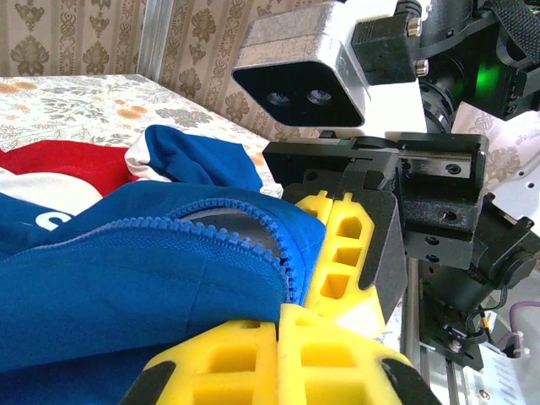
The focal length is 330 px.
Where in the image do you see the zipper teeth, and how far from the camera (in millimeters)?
(291, 274), 88 millimeters

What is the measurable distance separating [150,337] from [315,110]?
0.090 metres

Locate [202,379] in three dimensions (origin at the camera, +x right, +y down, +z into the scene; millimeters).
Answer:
(-13, 32, 59)

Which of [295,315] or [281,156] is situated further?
[281,156]

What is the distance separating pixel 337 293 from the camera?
11.9cm

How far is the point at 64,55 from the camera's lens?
0.640 m

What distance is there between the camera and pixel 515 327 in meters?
0.444

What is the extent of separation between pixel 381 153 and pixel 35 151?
37.7cm

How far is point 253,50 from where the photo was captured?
0.366ft

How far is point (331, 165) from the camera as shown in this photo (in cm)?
15.4

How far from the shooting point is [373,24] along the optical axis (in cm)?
9.8

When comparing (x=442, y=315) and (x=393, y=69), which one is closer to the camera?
(x=393, y=69)

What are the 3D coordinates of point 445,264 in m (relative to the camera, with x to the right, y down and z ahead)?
(0.087, 0.031, 0.164)

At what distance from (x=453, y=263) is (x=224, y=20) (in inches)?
29.42

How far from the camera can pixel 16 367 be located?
83 millimetres

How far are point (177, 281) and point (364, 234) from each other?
71 millimetres

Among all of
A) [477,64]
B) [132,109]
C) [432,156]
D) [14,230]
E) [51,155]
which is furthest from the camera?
[132,109]

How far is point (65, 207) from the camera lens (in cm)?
30.7
